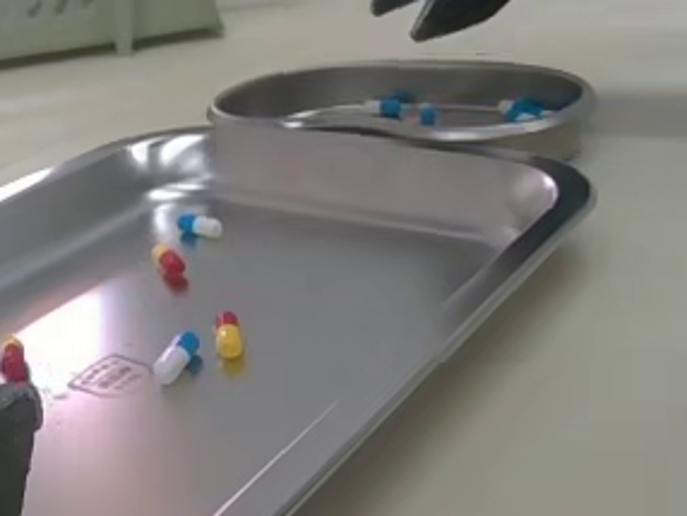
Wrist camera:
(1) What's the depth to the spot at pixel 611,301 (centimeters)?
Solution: 28.2
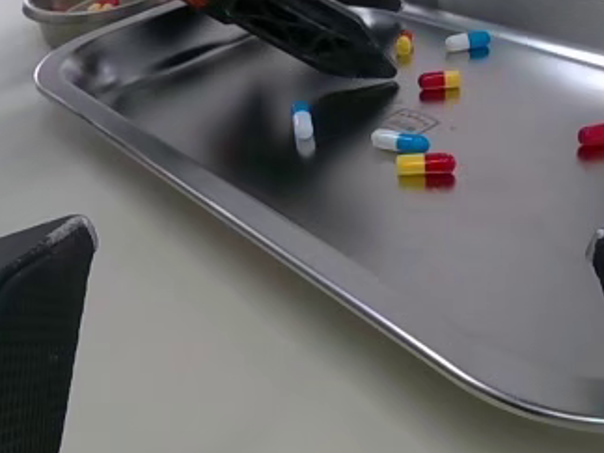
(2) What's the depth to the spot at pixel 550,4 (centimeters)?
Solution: 32.4
